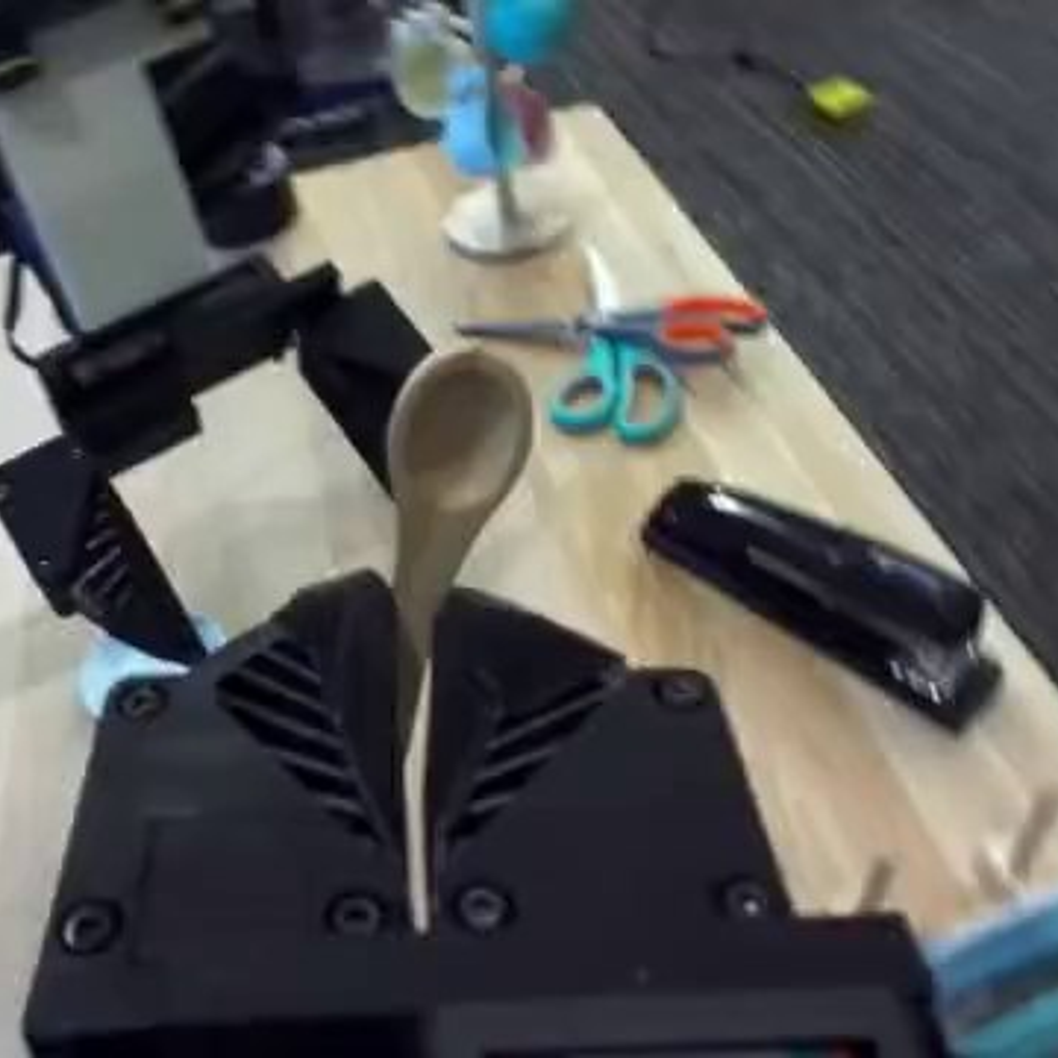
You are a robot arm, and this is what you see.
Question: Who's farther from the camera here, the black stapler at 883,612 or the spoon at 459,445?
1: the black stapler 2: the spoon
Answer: 1

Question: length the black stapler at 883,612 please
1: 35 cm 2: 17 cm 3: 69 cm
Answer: 2

